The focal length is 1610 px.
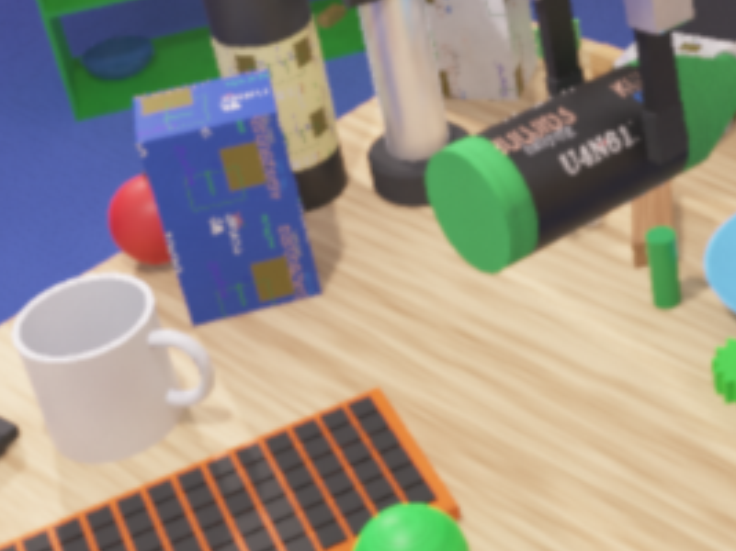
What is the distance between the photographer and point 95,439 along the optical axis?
3.559 feet

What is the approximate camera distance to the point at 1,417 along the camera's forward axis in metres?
1.130

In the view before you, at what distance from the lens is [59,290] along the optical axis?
1.113m

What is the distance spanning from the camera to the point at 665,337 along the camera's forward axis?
1.087m

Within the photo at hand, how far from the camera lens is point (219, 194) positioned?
1.137 meters

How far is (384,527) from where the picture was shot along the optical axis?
2.972ft

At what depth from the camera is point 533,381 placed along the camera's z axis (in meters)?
1.078

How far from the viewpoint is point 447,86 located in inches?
54.57

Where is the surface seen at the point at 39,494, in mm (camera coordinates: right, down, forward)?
(-204, 137, 1085)

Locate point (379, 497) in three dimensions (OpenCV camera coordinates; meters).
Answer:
(0.008, 0.133, 0.996)

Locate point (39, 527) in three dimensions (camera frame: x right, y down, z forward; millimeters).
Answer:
(-195, 151, 1039)

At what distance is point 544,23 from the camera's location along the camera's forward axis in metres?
0.729
